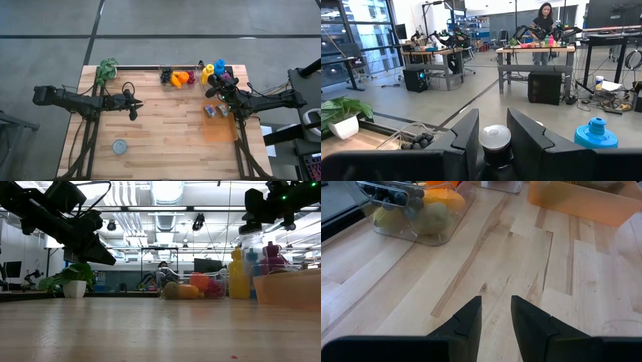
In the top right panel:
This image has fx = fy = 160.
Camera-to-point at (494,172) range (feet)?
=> From the viewpoint of this photo, the point at (494,172) is 0.3 feet away.
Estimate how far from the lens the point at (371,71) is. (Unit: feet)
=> As far as I can tell, the point at (371,71) is 15.1 feet from the camera.
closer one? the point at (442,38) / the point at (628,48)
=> Measured from the camera, the closer of the point at (442,38) and the point at (628,48) is the point at (628,48).
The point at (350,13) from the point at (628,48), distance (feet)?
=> The straight-line distance between the point at (350,13) and the point at (628,48) is 19.3 feet.
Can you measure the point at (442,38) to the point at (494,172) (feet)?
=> The direct distance between the point at (442,38) and the point at (494,172) works out to 12.1 feet.
